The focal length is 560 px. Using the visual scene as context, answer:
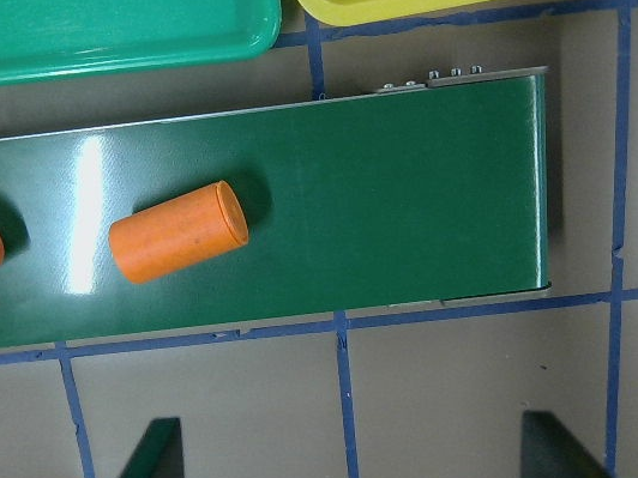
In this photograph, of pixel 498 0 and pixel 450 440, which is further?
pixel 450 440

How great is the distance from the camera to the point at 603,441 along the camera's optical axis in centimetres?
52.7

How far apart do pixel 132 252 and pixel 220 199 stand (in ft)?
0.222

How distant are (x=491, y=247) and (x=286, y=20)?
226 millimetres

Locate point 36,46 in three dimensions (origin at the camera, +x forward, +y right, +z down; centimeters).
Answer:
(41.6, -21.5, -14.7)

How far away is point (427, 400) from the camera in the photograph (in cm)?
51.0

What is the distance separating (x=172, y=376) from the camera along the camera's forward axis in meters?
0.497

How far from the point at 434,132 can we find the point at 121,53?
0.236 meters

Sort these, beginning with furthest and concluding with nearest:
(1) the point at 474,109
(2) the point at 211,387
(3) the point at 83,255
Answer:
(2) the point at 211,387 > (3) the point at 83,255 > (1) the point at 474,109

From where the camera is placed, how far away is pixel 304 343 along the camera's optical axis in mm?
490

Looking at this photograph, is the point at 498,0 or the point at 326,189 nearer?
the point at 326,189

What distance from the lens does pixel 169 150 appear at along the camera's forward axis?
37.6 cm

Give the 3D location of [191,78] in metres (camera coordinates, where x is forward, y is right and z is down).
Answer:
(0.428, -0.099, -0.125)

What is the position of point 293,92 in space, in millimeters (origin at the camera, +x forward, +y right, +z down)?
(433, -20, -114)

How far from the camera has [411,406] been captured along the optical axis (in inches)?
20.12

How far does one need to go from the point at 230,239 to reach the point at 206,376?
186 millimetres

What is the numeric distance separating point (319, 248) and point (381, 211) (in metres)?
0.051

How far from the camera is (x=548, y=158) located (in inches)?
17.79

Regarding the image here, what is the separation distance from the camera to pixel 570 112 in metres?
0.442

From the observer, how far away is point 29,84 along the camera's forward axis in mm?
425

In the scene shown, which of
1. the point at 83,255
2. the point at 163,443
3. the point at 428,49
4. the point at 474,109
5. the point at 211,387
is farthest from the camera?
the point at 211,387

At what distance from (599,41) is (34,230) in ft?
1.449

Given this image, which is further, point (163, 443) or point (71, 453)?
point (71, 453)
